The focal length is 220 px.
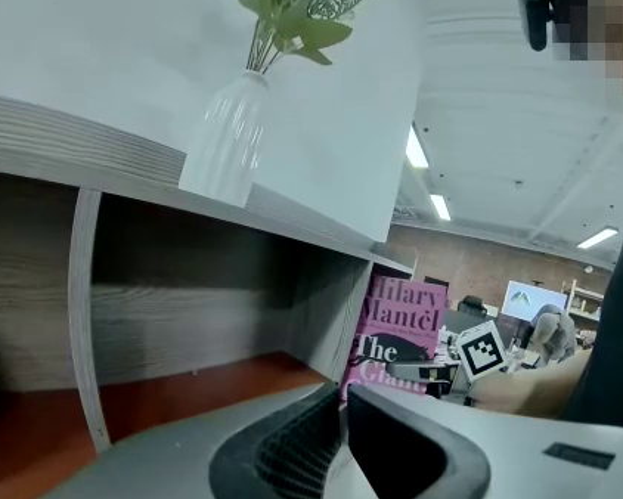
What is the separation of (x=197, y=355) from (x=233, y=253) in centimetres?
14.8

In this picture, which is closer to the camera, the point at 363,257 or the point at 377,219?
the point at 363,257

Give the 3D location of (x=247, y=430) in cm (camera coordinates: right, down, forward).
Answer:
(-2.4, 6.1, 6.2)

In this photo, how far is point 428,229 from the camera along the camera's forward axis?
4.358 meters

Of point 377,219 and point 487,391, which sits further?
point 377,219

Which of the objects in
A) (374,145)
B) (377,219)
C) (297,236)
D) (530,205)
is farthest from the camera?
(530,205)

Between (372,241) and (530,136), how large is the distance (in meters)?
2.409

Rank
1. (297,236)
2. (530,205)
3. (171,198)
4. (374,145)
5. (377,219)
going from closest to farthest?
(171,198) → (297,236) → (374,145) → (377,219) → (530,205)

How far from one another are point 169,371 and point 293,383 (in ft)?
0.562

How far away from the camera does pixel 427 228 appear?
4.332 metres

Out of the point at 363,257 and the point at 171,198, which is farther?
the point at 363,257

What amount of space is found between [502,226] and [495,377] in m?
4.685

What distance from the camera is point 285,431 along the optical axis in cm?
6.5

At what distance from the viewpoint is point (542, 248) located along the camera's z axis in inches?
119.59

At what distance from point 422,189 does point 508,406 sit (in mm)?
3773

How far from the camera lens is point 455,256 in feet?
12.979

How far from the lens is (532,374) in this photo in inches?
8.82

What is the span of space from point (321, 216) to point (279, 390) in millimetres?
292

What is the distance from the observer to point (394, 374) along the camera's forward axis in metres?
0.323

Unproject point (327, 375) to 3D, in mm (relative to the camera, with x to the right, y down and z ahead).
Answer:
(21, 205, 327)

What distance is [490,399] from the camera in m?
0.228

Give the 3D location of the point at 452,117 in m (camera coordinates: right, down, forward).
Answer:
(1.343, -1.366, 1.817)

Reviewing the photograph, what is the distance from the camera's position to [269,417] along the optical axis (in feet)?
0.233
